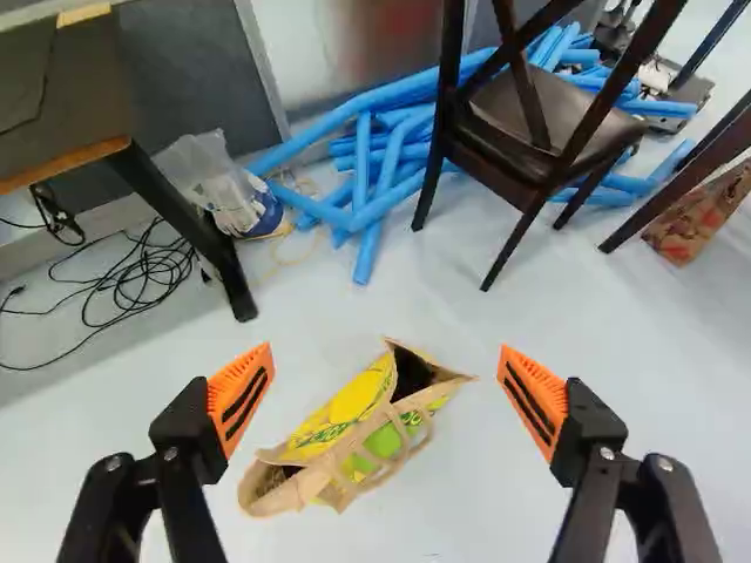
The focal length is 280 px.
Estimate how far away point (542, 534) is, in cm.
69.9
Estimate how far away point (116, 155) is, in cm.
53.7
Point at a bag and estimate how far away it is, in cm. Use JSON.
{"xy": [360, 436], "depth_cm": 54.4}
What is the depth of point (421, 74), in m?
1.153
